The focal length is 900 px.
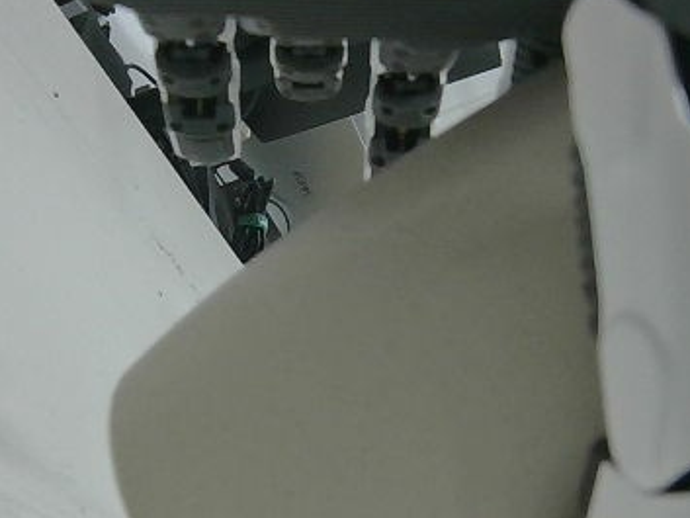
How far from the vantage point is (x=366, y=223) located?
4.49 inches

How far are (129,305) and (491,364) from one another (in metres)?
0.500

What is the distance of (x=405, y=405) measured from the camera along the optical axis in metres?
0.112

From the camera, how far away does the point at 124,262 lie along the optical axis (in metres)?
0.596

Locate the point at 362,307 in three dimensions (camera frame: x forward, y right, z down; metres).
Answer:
(0.112, 0.002, 0.006)

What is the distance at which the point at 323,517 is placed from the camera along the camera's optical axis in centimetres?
11.7

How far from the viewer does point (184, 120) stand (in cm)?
19.6

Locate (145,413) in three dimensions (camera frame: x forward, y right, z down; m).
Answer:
(0.125, -0.028, 0.022)

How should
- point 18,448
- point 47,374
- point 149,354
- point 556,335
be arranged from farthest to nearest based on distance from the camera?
point 47,374
point 18,448
point 149,354
point 556,335

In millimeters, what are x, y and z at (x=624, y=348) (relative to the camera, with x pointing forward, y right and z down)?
(83, 25, 8)

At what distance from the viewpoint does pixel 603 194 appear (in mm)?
81

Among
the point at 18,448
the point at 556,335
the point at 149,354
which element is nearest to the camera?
the point at 556,335

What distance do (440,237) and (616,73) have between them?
37 mm

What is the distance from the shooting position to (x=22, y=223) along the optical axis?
471 millimetres

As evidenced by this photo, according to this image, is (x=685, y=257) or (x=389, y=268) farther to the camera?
(x=389, y=268)

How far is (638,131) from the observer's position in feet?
0.250

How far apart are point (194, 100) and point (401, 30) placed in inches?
4.06

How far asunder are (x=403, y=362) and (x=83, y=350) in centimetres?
40.9

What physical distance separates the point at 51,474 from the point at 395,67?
30.3cm

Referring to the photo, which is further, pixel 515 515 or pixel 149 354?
pixel 149 354

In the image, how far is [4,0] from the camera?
1.804 feet

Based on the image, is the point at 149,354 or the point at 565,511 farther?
the point at 149,354

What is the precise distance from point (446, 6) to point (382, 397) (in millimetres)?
48
